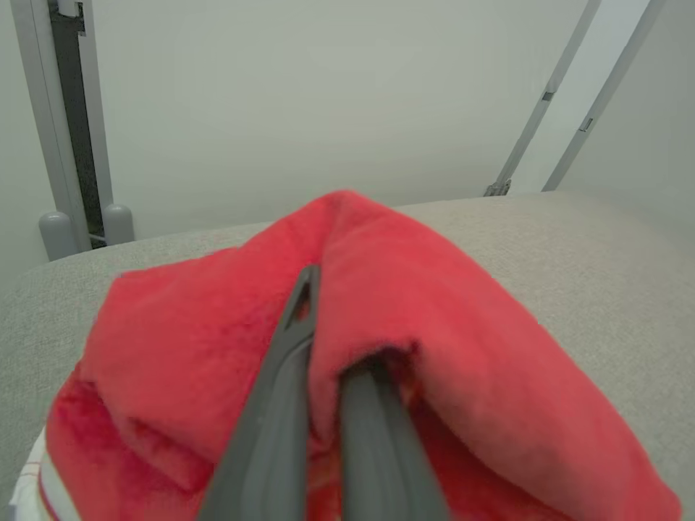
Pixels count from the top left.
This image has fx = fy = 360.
the surface at (179,51)-the surface at (447,24) closer to camera: the surface at (179,51)
distance the surface at (673,341) to the surface at (363,106): 55.7 cm
the surface at (80,44) z-depth: 37.6 cm
excess range of the surface at (533,98) relative to the surface at (195,28): 51.2 cm
distance the surface at (447,24) to the surface at (195,28): 45.1 cm
